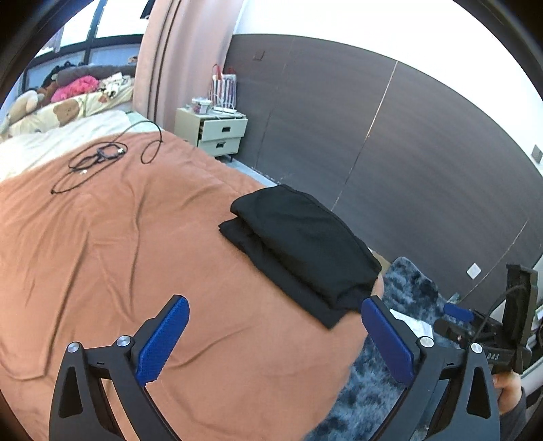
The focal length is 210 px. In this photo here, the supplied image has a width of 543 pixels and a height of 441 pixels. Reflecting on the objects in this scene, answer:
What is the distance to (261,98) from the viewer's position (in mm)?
1274

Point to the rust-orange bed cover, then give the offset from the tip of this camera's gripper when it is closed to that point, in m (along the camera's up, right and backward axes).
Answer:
(118, 257), offset (-0.006, -0.271, -0.171)

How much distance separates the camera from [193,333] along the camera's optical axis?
0.850 feet

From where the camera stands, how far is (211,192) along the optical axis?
50.8cm

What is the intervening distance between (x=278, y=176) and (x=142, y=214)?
1.191m

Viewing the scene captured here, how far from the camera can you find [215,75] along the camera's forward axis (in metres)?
1.212

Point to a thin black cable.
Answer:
(101, 159)

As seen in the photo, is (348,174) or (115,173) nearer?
(115,173)

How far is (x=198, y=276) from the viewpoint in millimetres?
333

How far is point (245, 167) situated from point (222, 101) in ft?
1.869

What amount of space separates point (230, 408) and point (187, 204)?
41.5cm

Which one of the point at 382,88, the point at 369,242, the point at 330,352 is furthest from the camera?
the point at 369,242

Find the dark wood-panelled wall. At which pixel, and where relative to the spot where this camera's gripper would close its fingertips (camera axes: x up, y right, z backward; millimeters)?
(424, 142), offset (515, 797, -683)

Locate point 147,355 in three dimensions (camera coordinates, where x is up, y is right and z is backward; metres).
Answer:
(-0.049, -0.050, -0.064)

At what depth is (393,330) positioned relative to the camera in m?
0.072

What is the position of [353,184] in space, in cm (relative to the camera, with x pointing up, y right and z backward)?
(29.8, 48.2, -116.4)

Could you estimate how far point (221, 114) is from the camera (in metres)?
1.277

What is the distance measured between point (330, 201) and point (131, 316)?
1252 millimetres

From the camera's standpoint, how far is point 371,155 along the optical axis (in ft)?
3.368
